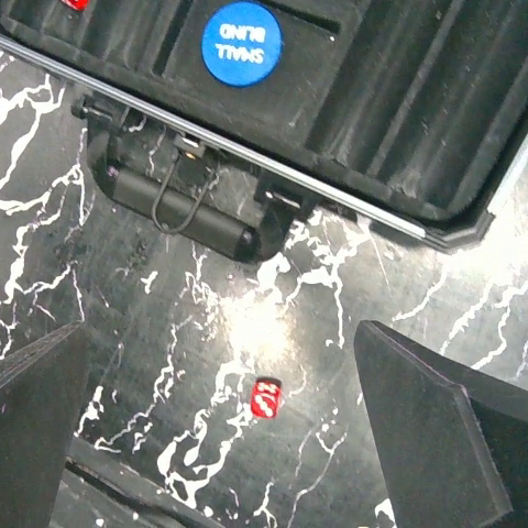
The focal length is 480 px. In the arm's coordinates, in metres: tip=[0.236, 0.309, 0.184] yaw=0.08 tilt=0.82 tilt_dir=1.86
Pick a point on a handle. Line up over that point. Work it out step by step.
Handle: pixel (245, 242)
Spot straight below the gripper: (267, 277)
Offset right in the picture ≈ -0.010 m
Offset up in the picture ≈ 0.024 m
Picture right, in the arm's axes = (cos(yaw), sin(yaw)) = (cos(0.08), sin(0.08)) = (0.997, 0.080)
Picture up, in the arm's axes = (-sin(yaw), cos(yaw)) = (-0.080, 0.997)
Move = offset right × picture right + offset up × picture up = -0.010 × (0.997, 0.080) + 0.024 × (-0.080, 0.997) = (-0.012, 0.023) m
New position = tip + move = (0.236, 0.309) + (-0.012, 0.023) = (0.224, 0.332) m
Distance to move = √((-0.012)² + 0.023²) = 0.026 m
Lined up to begin with (within 0.02 m)? 0.026 ≥ 0.02, so no
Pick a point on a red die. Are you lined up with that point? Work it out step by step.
Red die: pixel (267, 387)
Spot straight below the gripper: (267, 277)
Offset right in the picture ≈ 0.002 m
Offset up in the picture ≈ -0.071 m
Picture right, in the arm's axes = (cos(yaw), sin(yaw)) = (cos(0.08), sin(0.08)) = (0.997, 0.080)
Picture up, in the arm's axes = (-sin(yaw), cos(yaw)) = (-0.080, 0.997)
Move = offset right × picture right + offset up × picture up = 0.002 × (0.997, 0.080) + (-0.071) × (-0.080, 0.997) = (0.008, -0.071) m
New position = tip + move = (0.236, 0.309) + (0.008, -0.071) = (0.244, 0.238) m
Distance to move = √(0.008² + (-0.071)²) = 0.071 m
Lined up (within 0.02 m)? 0.071 ≥ 0.02, so no
